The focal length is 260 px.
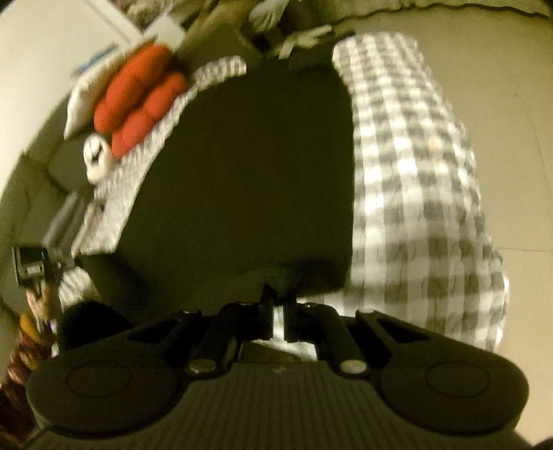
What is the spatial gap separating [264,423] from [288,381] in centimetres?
1.3

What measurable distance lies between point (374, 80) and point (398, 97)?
53mm

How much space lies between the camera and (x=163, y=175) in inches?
16.82

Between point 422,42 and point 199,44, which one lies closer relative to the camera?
point 199,44

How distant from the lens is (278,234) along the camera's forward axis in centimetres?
23.5

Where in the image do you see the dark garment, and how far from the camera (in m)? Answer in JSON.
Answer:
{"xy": [241, 166], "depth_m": 0.314}

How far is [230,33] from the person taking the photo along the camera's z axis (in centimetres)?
68.7

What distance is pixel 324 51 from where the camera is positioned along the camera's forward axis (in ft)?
1.16

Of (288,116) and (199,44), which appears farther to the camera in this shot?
(199,44)

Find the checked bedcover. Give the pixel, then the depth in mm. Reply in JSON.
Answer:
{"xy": [414, 155], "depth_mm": 200}

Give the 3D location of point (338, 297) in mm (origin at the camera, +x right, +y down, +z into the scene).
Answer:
(44, 50, 184)

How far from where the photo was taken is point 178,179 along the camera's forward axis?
0.39m

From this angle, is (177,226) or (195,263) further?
(177,226)

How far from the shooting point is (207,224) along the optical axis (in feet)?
0.97

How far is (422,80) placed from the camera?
0.826 feet

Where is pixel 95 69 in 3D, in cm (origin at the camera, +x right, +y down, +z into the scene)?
(-55.4, -48.3, 51.4)

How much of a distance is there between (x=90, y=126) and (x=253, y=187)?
880 millimetres

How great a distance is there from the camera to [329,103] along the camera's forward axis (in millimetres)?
286

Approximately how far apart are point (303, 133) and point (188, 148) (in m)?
0.24
